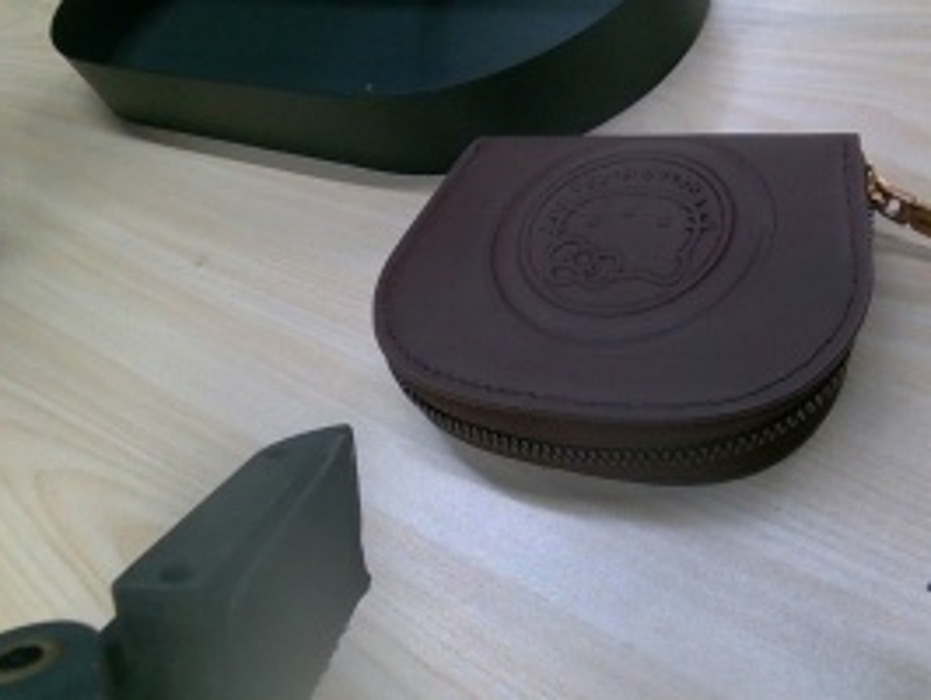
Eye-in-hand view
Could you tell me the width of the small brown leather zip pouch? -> roughly 10.3 cm
